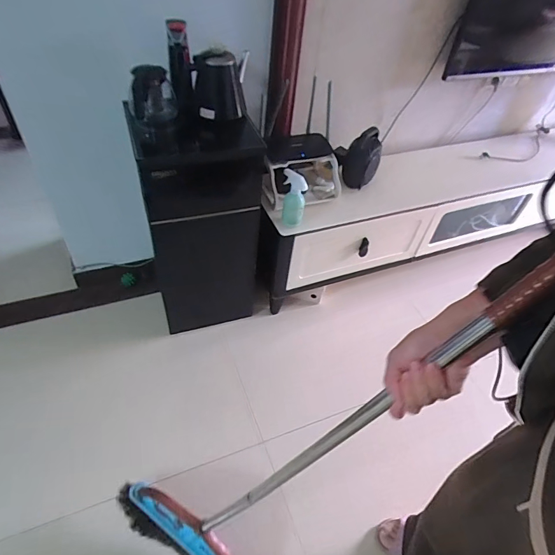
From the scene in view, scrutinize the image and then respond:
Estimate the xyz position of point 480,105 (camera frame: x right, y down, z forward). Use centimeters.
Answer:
(89.0, -75.1, 171.7)

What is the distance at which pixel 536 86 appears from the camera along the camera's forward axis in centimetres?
179.5

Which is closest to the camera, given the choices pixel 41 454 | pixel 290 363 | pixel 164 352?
pixel 41 454

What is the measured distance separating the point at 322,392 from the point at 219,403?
403 mm

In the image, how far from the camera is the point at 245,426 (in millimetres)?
1456

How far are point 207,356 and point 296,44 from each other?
1.108m

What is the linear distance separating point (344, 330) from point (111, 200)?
102.2 centimetres

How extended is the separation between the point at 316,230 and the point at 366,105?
544 mm

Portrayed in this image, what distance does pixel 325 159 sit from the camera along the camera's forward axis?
52.22 inches

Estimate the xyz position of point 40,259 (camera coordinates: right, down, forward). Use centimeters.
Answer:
(-94.3, -7.0, 156.1)

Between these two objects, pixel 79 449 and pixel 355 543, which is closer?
pixel 355 543

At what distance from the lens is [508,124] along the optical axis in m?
1.857

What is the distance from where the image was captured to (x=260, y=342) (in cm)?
152.4

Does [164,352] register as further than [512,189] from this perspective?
No

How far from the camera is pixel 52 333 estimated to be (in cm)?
143.8

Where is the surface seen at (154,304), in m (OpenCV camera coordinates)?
(-0.488, 0.107, 1.555)

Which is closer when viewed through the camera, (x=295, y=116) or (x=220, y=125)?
(x=220, y=125)

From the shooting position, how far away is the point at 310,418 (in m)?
1.505

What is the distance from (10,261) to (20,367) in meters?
0.519

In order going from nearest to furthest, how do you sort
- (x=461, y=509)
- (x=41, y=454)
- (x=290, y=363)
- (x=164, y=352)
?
(x=461, y=509) → (x=41, y=454) → (x=164, y=352) → (x=290, y=363)

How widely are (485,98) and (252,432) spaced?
66.72 inches

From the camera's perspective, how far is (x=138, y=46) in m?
1.085

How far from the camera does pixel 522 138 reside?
194.9 centimetres
